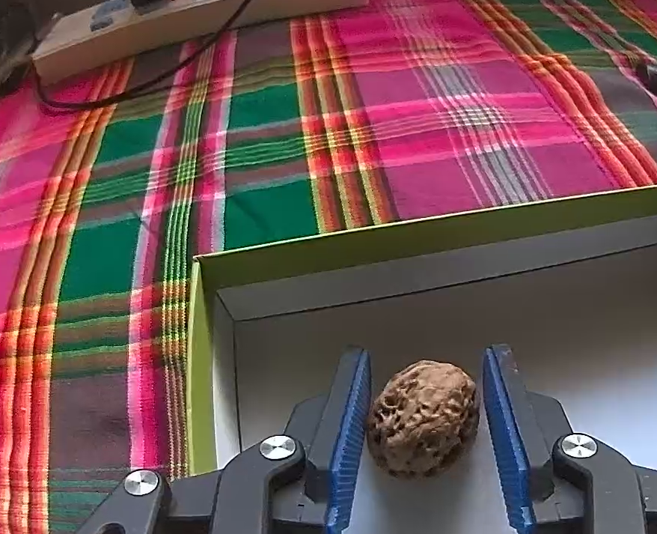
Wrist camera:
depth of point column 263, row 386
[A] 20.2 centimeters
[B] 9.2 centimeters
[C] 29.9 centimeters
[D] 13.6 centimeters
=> [D] 13.6 centimeters
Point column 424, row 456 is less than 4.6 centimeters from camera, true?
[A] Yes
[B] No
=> [B] No
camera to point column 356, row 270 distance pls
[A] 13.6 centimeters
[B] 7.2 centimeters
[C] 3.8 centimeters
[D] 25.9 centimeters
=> [A] 13.6 centimeters
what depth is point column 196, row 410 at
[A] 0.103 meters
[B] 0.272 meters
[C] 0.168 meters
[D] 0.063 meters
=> [A] 0.103 meters
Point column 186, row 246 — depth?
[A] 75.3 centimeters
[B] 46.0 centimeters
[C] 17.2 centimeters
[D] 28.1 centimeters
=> [C] 17.2 centimeters
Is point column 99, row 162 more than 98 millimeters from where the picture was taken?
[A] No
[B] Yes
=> [B] Yes
